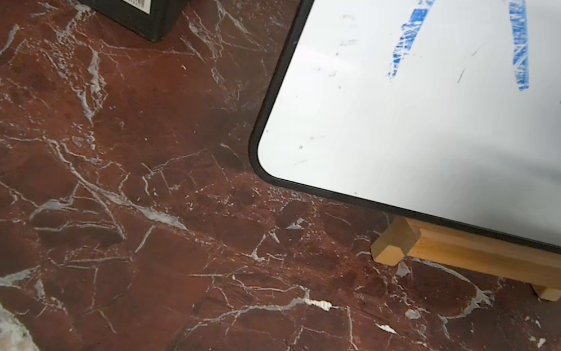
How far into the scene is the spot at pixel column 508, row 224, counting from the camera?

About 30.6 cm

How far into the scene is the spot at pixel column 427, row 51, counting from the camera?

About 22.1 cm

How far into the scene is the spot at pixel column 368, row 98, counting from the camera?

About 22.8 cm

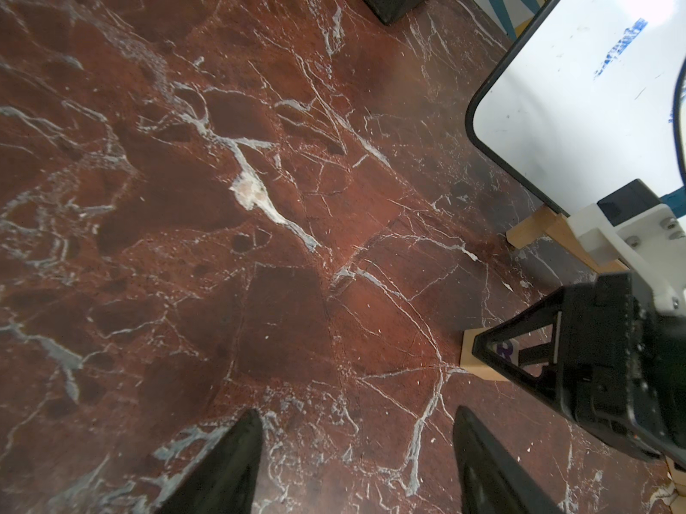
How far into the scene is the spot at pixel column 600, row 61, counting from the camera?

About 18.8 cm

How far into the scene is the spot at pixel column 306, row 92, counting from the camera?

About 23.2 cm

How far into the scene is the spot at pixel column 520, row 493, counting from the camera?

About 6.0 cm

